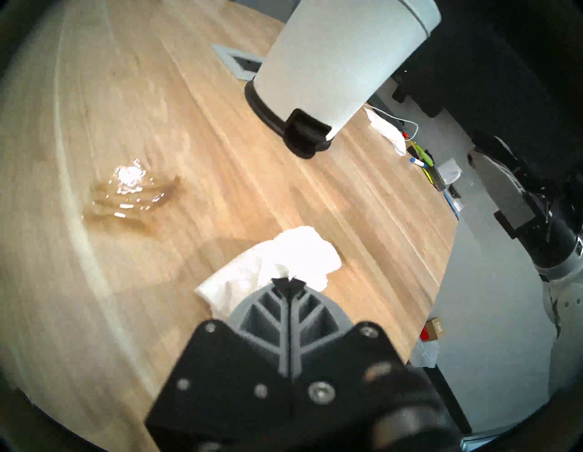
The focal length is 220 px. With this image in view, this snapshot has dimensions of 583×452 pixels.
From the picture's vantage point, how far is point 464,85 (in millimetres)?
728

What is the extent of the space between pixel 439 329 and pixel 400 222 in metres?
1.154

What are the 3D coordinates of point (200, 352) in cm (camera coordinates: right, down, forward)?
(-2.8, 4.0, 6.5)

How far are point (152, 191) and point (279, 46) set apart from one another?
0.268 metres

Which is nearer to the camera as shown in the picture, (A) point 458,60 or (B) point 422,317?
(B) point 422,317

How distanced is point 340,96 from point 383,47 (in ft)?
0.261

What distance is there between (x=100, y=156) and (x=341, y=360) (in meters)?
0.225

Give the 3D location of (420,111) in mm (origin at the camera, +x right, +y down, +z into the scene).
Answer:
(613, -533, 958)

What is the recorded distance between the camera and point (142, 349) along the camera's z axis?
0.399ft

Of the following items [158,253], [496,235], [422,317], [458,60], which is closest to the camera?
[158,253]

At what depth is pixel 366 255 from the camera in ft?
1.000

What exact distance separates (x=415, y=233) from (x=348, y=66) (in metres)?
0.345

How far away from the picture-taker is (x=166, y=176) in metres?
0.192

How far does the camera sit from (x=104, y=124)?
0.177m

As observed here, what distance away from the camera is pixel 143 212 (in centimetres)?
16.4

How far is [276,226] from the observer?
0.238 meters

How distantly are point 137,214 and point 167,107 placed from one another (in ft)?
0.485

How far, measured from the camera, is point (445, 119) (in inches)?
35.25

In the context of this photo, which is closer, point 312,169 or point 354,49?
point 354,49

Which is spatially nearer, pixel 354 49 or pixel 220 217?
pixel 220 217

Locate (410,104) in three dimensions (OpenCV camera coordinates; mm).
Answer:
(578, -573, 974)

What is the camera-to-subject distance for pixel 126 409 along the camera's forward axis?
9.8 centimetres

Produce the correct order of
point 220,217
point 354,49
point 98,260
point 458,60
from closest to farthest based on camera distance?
point 98,260
point 220,217
point 354,49
point 458,60
